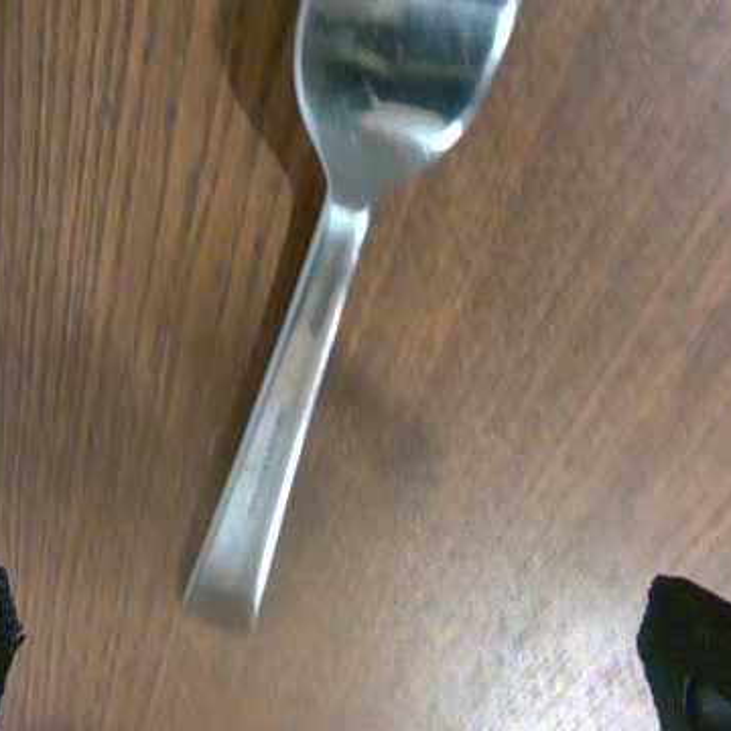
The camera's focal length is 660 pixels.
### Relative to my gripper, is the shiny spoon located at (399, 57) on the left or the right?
right

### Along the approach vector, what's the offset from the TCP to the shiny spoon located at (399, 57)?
0.035 meters

